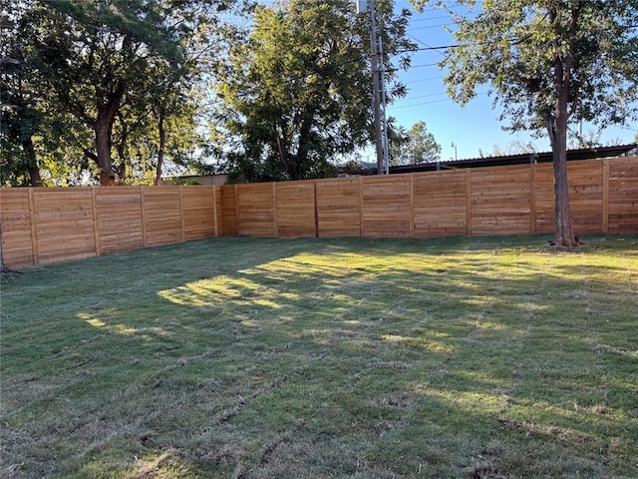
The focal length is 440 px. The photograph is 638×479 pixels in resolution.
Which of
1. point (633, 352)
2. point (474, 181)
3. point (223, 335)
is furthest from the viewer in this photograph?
point (474, 181)

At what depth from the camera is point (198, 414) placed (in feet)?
7.90

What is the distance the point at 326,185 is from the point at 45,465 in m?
10.1

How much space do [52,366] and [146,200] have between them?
849cm

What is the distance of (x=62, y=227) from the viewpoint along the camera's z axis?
920 centimetres

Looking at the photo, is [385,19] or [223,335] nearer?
[223,335]

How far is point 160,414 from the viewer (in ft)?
7.98

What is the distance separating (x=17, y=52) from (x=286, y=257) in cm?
862

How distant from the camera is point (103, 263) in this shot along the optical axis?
8.66m

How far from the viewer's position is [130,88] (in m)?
13.6

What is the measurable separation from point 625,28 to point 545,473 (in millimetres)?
8035

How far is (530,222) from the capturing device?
31.3 ft

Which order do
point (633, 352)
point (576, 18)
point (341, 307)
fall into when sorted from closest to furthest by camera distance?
point (633, 352), point (341, 307), point (576, 18)

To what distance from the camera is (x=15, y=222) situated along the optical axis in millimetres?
8305

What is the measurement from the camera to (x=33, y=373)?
3086 mm

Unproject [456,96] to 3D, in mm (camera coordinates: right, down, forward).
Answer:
(2681, -2798, 8648)

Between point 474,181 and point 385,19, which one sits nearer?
point 474,181

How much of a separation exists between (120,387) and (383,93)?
12671 millimetres

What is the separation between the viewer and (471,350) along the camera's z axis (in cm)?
318

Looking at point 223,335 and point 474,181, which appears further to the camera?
point 474,181

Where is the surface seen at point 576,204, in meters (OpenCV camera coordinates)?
(5.30, -0.73, 9.09)

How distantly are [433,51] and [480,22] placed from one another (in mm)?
5458

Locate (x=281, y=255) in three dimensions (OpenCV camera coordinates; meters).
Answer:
(-0.75, 0.33, 8.84)
